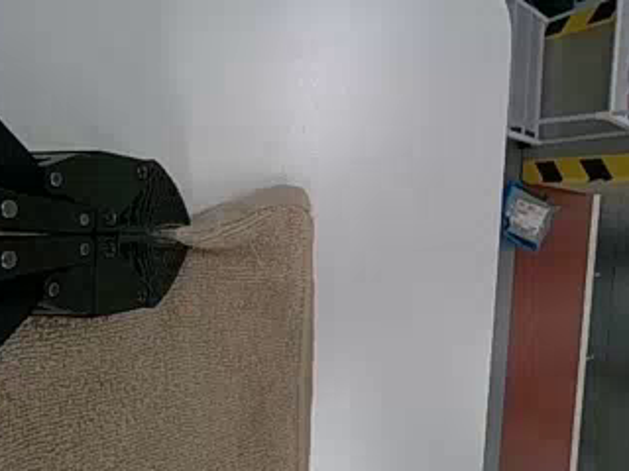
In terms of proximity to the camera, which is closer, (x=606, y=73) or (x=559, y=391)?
(x=606, y=73)

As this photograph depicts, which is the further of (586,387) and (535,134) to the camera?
(586,387)

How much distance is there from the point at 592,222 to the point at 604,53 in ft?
3.86

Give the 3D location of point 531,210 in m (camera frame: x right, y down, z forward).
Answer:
(0.914, -0.103, 1.756)

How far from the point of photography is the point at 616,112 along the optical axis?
1.32 meters

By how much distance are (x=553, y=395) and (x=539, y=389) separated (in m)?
0.19

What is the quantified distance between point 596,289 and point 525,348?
90.9 centimetres

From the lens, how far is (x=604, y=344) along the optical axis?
276.8 cm

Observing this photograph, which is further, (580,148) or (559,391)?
(559,391)

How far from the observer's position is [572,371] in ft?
8.11

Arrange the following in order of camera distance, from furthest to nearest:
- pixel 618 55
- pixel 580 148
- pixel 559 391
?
pixel 559 391 → pixel 580 148 → pixel 618 55

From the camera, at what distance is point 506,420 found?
2032mm

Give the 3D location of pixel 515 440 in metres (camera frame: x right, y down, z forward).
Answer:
(1.018, 1.039, 2.108)

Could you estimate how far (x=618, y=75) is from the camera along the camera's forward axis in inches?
51.85

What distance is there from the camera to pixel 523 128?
1.76 metres

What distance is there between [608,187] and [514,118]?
666 millimetres

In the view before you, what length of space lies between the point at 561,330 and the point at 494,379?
692 mm

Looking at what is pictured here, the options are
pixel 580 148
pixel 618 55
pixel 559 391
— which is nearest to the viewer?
pixel 618 55

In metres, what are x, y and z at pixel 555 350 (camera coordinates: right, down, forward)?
(1.335, 0.638, 2.307)

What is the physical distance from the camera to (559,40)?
70.35 inches

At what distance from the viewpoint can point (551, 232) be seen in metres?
2.18

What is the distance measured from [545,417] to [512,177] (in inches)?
54.64

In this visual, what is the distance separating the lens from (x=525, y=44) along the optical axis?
173.6 centimetres
